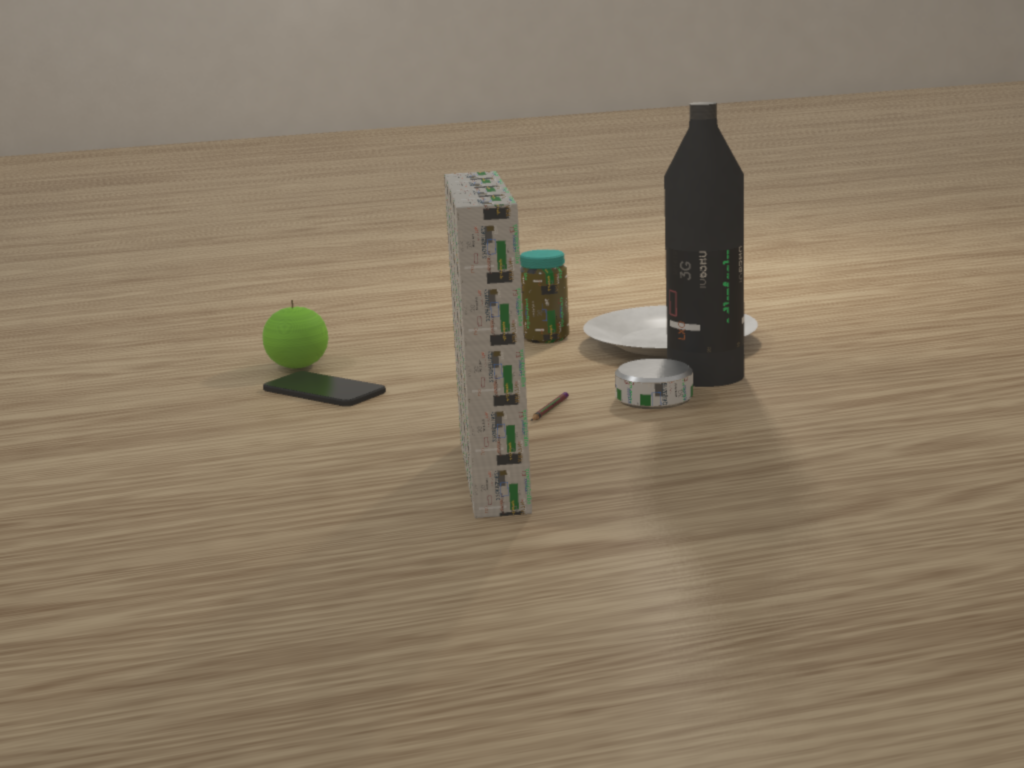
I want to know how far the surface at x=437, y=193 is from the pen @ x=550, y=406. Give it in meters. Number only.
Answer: 1.64
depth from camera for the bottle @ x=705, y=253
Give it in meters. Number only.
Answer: 1.54
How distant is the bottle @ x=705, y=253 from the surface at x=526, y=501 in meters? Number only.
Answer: 0.44
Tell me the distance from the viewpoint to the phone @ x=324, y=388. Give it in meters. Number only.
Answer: 1.62
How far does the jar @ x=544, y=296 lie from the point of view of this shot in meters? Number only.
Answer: 1.77
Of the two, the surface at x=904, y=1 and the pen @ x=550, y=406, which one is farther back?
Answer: surface at x=904, y=1
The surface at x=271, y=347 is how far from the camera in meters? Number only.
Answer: 1.71
